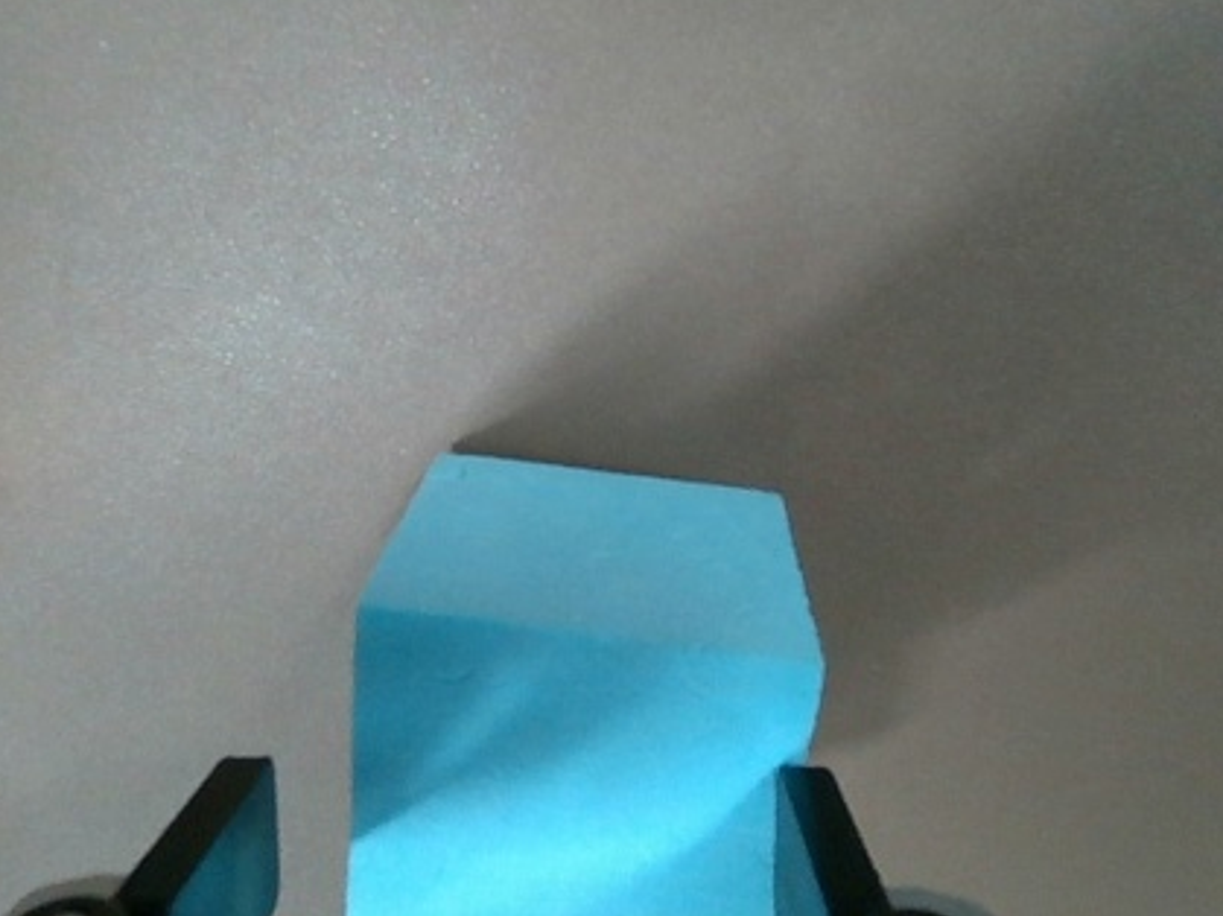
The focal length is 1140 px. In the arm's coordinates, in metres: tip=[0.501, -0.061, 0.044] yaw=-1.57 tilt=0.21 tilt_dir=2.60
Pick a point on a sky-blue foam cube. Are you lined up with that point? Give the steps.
Sky-blue foam cube: at (582, 727)
Spot straight below the gripper: (525, 845)
Offset right in the picture ≈ 0.010 m
Offset up in the picture ≈ 0.025 m
Picture right, in the arm's axes = (cos(yaw), sin(yaw)) = (cos(-1.57), sin(-1.57)) = (0.001, -1.000)
Picture up, in the arm's axes = (-sin(yaw), cos(yaw)) = (1.000, 0.001)
Move = offset right * picture right + offset up * picture up = 0.010 * (0.001, -1.000) + 0.025 * (1.000, 0.001) = (0.025, -0.010) m
Target = tip + move = (0.501, -0.061) + (0.025, -0.010) = (0.526, -0.071) m
Length of the move = sqrt(0.025^2 + (-0.010)^2) = 0.027 m
Lined up (within 0.02 m)? 0.027 >= 0.02, so no
